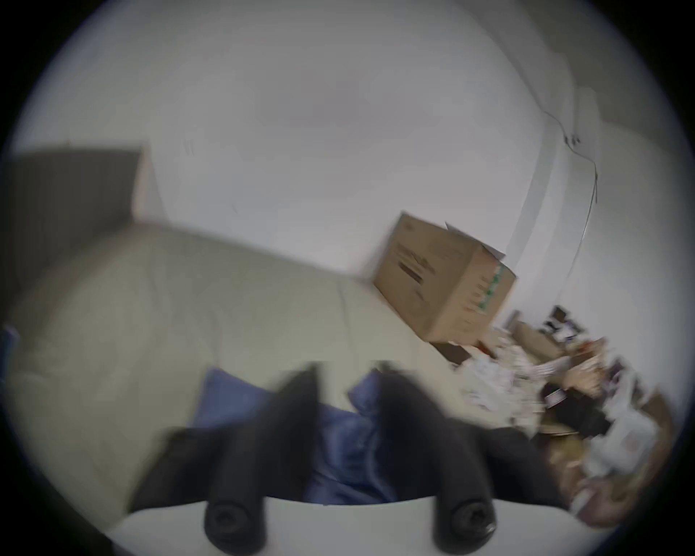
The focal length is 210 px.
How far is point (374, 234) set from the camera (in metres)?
1.221

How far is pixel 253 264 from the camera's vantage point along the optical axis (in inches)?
36.31

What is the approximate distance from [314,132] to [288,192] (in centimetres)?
34.0

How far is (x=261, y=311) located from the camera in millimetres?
624

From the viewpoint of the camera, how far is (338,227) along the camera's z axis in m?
1.130

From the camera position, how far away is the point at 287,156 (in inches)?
34.59

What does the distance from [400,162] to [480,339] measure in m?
1.153

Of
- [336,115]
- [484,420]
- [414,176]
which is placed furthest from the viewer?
[414,176]

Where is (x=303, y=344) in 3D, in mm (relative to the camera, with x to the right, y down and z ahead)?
(-128, 189, 568)

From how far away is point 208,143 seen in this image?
0.707 m

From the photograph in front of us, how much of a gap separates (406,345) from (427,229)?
0.605 m

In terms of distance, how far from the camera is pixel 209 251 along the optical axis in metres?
0.827

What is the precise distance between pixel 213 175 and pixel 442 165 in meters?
1.359

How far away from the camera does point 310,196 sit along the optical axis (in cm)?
100.8

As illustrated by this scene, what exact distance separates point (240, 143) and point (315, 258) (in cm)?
74.9

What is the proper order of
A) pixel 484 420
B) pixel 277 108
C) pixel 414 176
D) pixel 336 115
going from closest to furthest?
pixel 484 420 → pixel 277 108 → pixel 336 115 → pixel 414 176

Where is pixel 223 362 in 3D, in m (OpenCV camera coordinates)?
(-0.277, 0.185, 0.380)

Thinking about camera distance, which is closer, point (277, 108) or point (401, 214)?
point (277, 108)

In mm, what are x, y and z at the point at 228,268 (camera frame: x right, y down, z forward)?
(-502, -45, 777)

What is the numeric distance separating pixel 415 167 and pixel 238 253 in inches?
44.38

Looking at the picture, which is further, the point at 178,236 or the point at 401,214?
the point at 401,214

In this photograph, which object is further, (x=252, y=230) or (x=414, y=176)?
(x=414, y=176)

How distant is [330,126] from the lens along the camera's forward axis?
0.869 metres
